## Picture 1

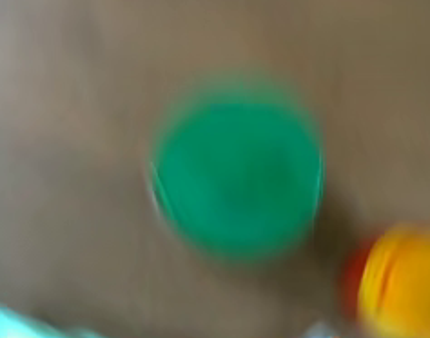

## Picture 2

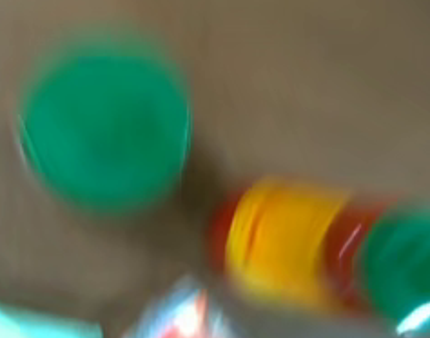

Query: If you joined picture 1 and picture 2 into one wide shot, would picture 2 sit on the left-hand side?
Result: no
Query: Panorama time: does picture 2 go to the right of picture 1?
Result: yes
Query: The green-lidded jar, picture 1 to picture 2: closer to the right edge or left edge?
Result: left edge
